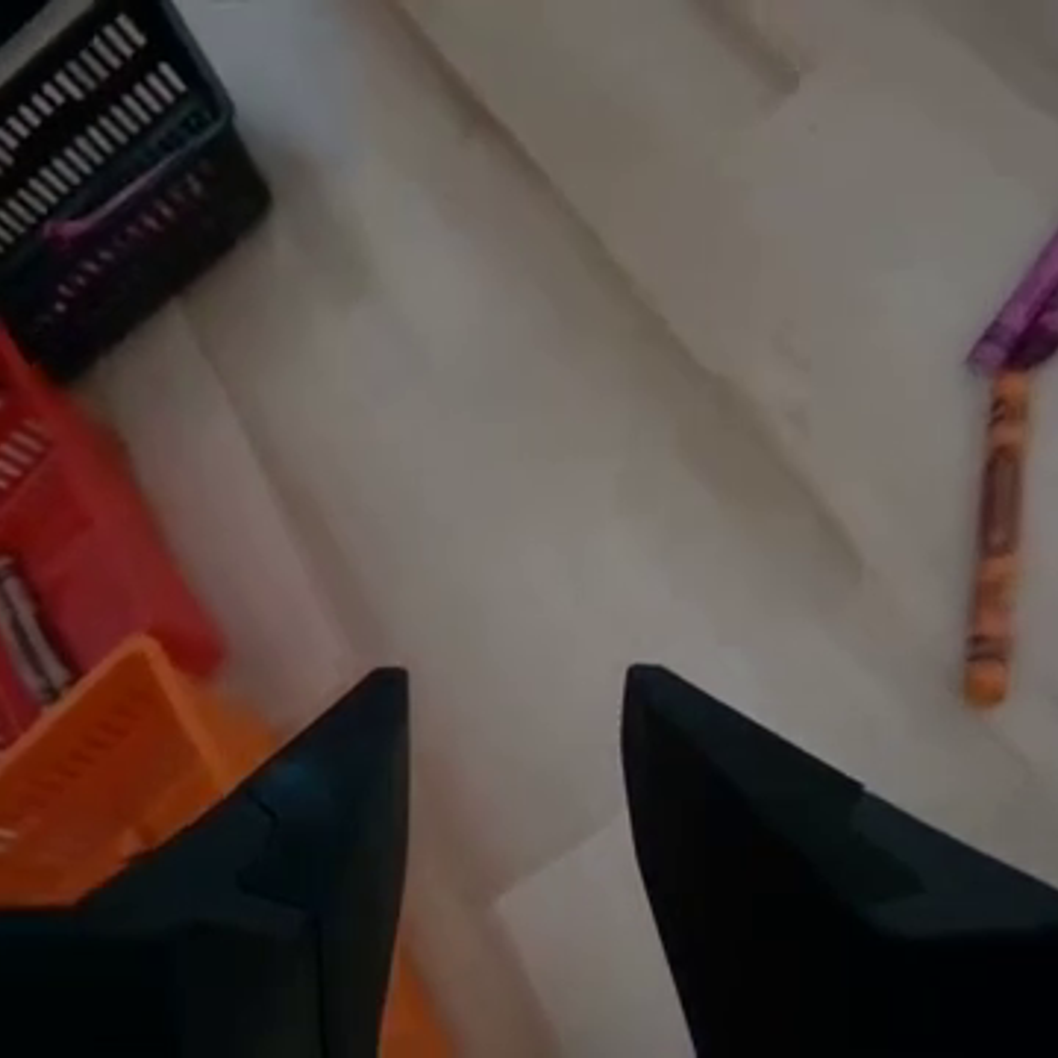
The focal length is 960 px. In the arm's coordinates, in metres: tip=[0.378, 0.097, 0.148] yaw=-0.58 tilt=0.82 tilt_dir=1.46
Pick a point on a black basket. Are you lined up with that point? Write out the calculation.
Black basket: pixel (113, 239)
Spot straight below the gripper: (745, 801)
Gap right in the picture ~ -0.191 m
Gap up in the picture ~ 0.200 m
Picture right, in the arm's axes = (cos(yaw), sin(yaw)) = (cos(-0.58), sin(-0.58)) = (0.836, -0.548)
Picture up, in the arm's axes = (-sin(yaw), cos(yaw)) = (0.548, 0.836)
Move = gap right * picture right + gap up * picture up = -0.191 * (0.836, -0.548) + 0.200 * (0.548, 0.836) = (-0.050, 0.272) m
Target = tip + move = (0.378, 0.097) + (-0.050, 0.272) = (0.328, 0.369) m
Distance to move = sqrt((-0.050)**2 + 0.272**2) = 0.277 m
Lined up (within 0.02 m)? 0.277 >= 0.02, so no
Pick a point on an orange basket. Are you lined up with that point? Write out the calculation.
Orange basket: pixel (133, 759)
Spot straight below the gripper: (745, 801)
Gap right in the picture ~ -0.175 m
Gap up in the picture ~ 0.017 m
Picture right, in the arm's axes = (cos(yaw), sin(yaw)) = (cos(-0.58), sin(-0.58)) = (0.836, -0.548)
Picture up, in the arm's axes = (-sin(yaw), cos(yaw)) = (0.548, 0.836)
Move = gap right * picture right + gap up * picture up = -0.175 * (0.836, -0.548) + 0.017 * (0.548, 0.836) = (-0.137, 0.110) m
Target = tip + move = (0.378, 0.097) + (-0.137, 0.110) = (0.241, 0.207) m
Distance to move = sqrt((-0.137)**2 + 0.110**2) = 0.176 m
Lined up (within 0.02 m)? 0.176 >= 0.02, so no
